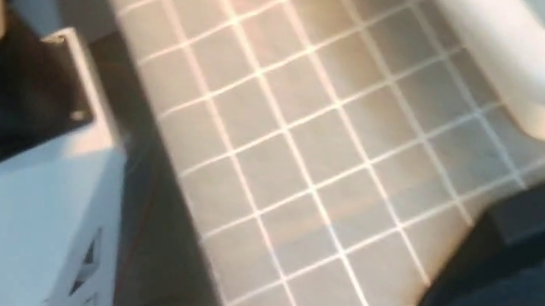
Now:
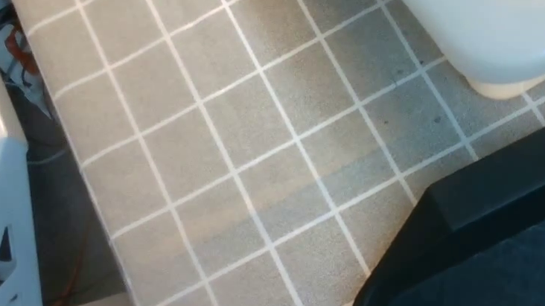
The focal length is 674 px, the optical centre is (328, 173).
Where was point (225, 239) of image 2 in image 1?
[302, 245]
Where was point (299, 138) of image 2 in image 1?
[370, 163]
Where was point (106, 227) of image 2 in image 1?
[198, 229]
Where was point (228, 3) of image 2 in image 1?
[312, 48]
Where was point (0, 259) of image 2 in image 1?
[85, 260]
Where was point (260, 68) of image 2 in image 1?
[338, 103]
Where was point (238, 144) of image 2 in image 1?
[317, 164]
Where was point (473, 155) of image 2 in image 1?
[522, 185]
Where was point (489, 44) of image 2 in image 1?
out of view
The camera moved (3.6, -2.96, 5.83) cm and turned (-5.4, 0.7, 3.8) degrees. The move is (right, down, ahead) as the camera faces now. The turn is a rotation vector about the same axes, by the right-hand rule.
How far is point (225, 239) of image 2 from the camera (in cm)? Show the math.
In image 1: (302, 245)
Lens distortion: small
With the camera's turn undone = (302, 245) rotated by (5.4, -0.7, -3.8) degrees = (297, 183)
Parallax in x = 297 - 225 = 72 px
Pixels from centre = 297 - 328 = -31 px
Depth = (focal length * move right - pixels from centre * move ahead) / parallax = (674 * 3.6 - (-31) * 5.83) / 72 = (2426.4 - (-180.73)) / 72 = 2607.13 / 72 = 36.2 cm
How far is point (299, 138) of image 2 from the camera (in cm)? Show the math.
In image 1: (370, 163)
Lens distortion: small
With the camera's turn undone = (370, 163) rotated by (5.4, -0.7, -3.8) degrees = (359, 97)
Parallax in x = 359 - 299 = 60 px
Pixels from centre = 359 - 328 = 31 px
Depth = (focal length * move right - pixels from centre * move ahead) / parallax = (674 * 3.6 - 31 * 5.83) / 60 = (2426.4 - 180.73) / 60 = 2245.67 / 60 = 37.4 cm
